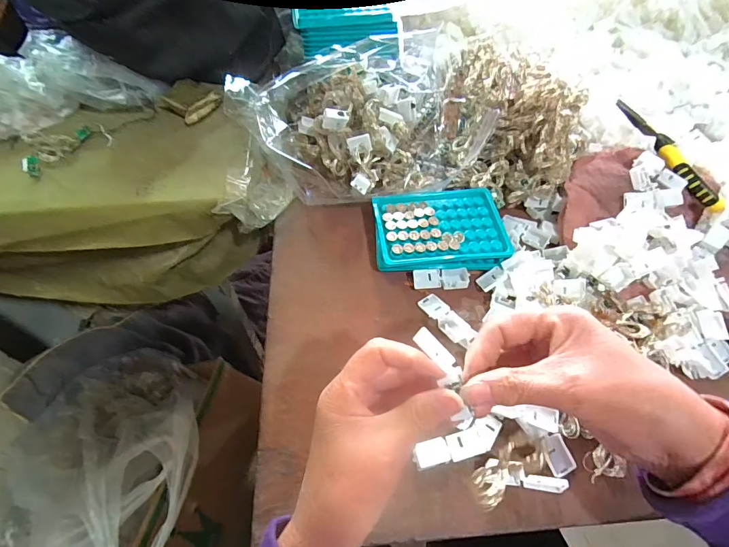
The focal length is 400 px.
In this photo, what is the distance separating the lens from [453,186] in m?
0.487

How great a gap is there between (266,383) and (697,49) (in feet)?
2.728

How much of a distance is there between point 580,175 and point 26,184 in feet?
2.082

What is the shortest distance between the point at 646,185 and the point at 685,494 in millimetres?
339

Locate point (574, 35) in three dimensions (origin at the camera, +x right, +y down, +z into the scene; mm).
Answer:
(331, -376, 628)

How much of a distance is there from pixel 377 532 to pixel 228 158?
15.96 inches

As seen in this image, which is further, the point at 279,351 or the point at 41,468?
the point at 41,468

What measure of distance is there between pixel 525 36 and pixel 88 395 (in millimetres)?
885

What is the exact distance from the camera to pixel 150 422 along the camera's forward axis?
520 millimetres

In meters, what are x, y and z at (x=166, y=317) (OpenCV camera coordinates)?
(-0.407, 0.090, 0.816)

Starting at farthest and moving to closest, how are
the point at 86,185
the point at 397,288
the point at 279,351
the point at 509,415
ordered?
the point at 86,185
the point at 397,288
the point at 279,351
the point at 509,415

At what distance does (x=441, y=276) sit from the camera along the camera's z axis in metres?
0.405

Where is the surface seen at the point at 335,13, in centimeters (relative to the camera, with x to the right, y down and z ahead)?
(-3.8, -34.1, 52.1)

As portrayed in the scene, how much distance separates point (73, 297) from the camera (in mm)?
577

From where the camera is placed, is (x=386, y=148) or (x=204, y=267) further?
(x=204, y=267)

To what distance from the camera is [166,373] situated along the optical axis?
2.238ft

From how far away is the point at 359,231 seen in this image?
17.80 inches

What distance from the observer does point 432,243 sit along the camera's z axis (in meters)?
0.402

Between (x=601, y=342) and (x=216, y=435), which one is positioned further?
(x=216, y=435)

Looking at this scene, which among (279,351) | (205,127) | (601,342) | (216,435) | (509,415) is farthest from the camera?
(216,435)

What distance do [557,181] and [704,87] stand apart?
0.365 metres

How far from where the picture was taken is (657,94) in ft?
1.898

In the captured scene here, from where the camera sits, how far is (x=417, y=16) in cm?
64.9
